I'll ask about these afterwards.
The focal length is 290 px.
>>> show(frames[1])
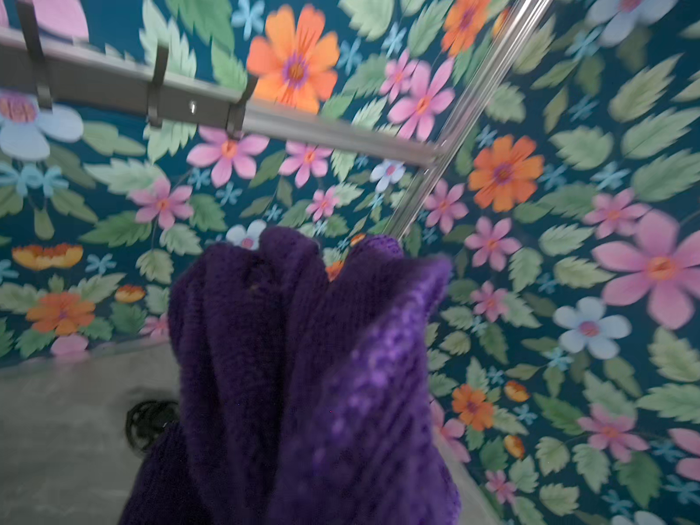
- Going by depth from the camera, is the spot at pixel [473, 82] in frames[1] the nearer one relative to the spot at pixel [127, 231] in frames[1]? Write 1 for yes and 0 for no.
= 0
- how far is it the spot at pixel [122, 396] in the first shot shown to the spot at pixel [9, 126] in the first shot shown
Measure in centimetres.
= 34.8
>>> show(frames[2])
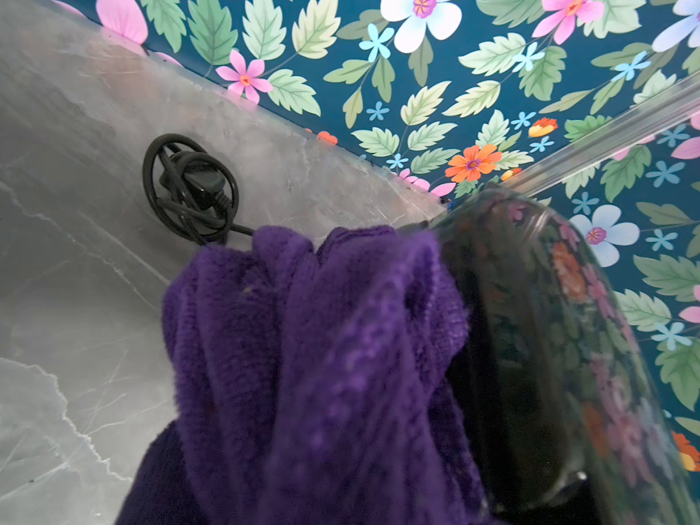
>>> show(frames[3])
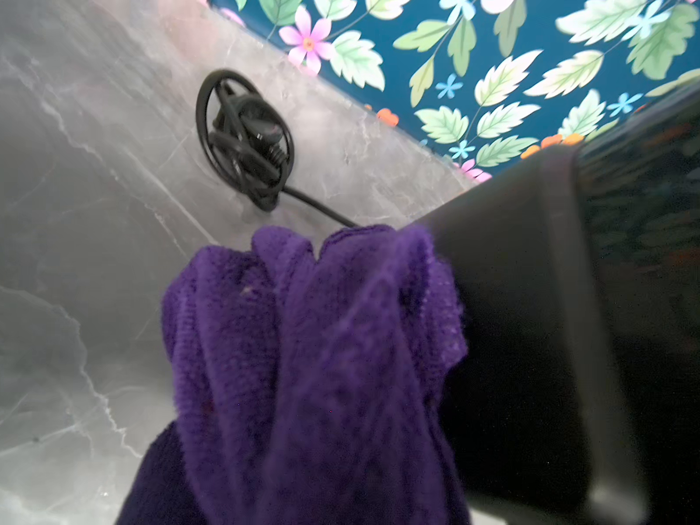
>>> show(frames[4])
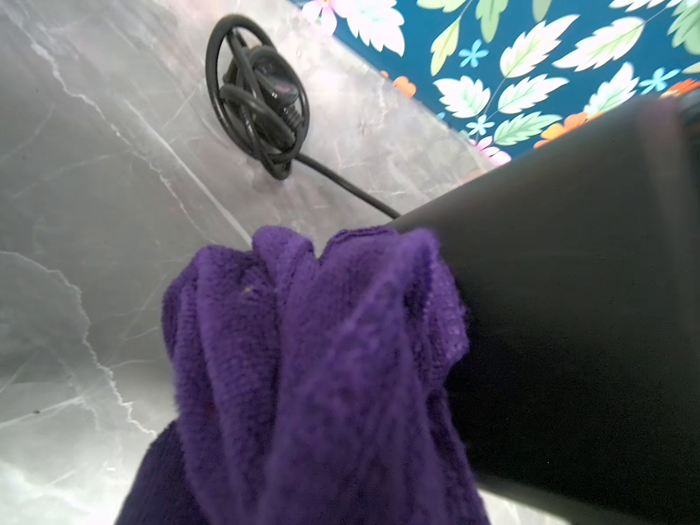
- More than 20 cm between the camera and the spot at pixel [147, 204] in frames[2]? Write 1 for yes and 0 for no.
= 1
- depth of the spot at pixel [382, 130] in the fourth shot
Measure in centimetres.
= 31.6
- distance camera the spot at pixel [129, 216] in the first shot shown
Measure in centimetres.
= 37.1
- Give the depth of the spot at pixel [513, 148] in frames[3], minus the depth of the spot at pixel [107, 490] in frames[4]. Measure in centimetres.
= 30.4
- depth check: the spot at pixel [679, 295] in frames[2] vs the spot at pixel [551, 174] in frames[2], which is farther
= spot at pixel [551, 174] in frames[2]
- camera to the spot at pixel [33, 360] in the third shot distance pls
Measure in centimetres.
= 14.2
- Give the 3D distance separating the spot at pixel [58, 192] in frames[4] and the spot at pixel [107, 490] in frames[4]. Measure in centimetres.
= 14.4
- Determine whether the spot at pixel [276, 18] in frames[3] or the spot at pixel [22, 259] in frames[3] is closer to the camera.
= spot at pixel [22, 259] in frames[3]
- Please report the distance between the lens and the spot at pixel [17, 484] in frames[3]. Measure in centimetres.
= 12.8
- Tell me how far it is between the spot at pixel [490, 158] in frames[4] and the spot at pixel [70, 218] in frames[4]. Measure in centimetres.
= 50.4
